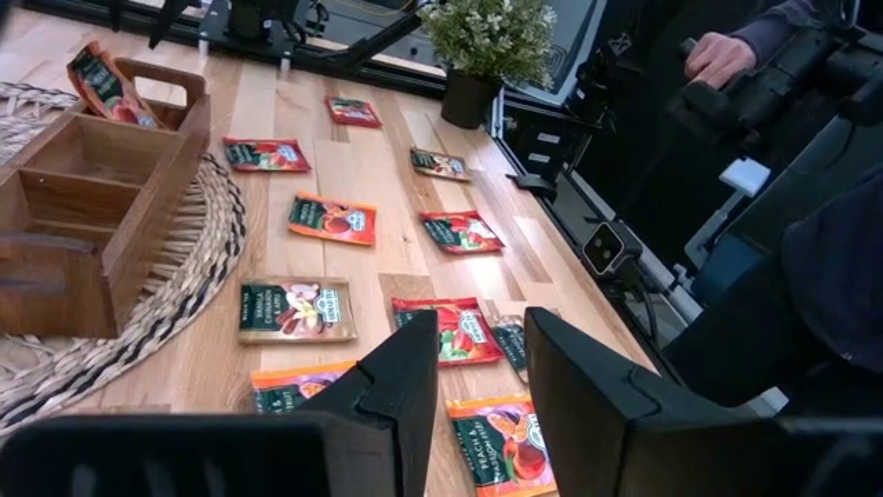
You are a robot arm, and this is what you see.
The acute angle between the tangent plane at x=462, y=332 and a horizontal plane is 1°.
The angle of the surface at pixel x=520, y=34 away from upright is 21°.
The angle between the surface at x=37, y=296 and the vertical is 3°.
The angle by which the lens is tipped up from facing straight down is 55°.
